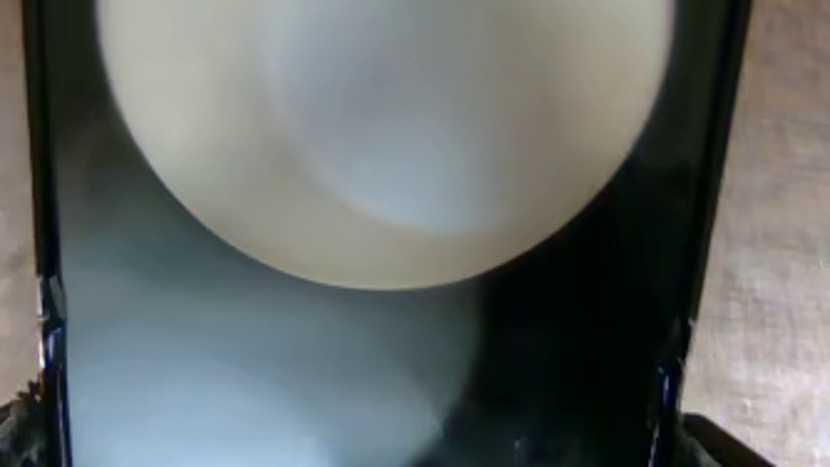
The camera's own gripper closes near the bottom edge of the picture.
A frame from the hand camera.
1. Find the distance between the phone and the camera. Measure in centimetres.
9.9
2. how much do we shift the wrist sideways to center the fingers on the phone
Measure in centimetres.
right: 1.1
